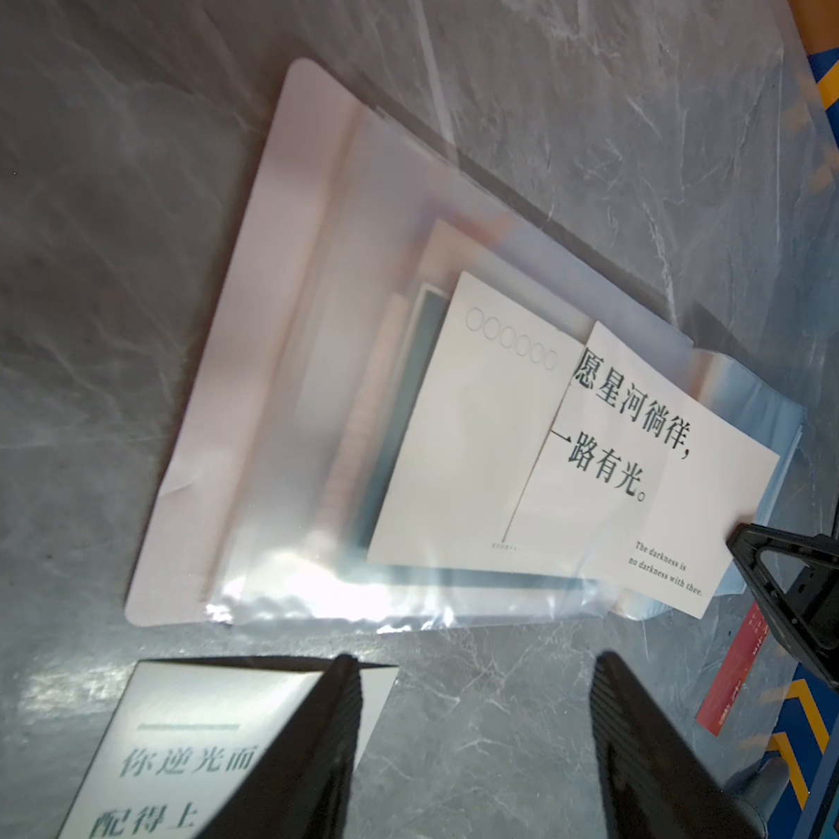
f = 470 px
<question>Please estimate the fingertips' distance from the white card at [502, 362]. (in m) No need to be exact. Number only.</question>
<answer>0.09</answer>
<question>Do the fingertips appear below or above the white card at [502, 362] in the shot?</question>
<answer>below</answer>
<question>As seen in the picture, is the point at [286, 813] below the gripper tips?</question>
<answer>yes</answer>
